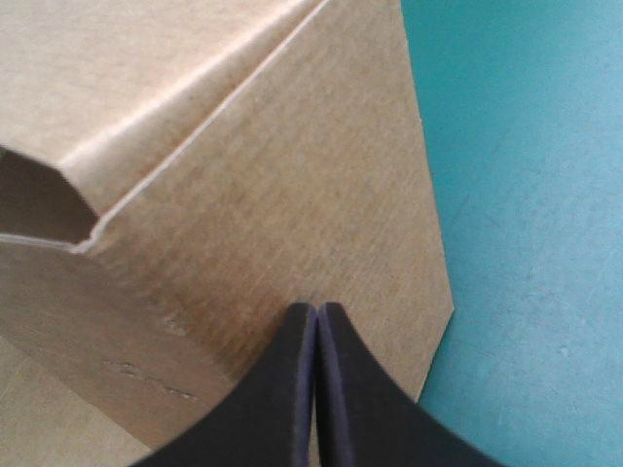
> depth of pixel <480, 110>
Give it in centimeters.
29.9 cm
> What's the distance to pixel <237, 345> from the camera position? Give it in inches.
4.1 in
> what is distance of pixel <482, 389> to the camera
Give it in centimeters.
22.9 cm
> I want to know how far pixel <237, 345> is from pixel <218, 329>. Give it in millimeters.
9 mm
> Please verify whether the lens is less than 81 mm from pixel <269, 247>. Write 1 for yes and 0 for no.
0
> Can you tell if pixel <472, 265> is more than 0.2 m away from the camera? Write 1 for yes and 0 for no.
1
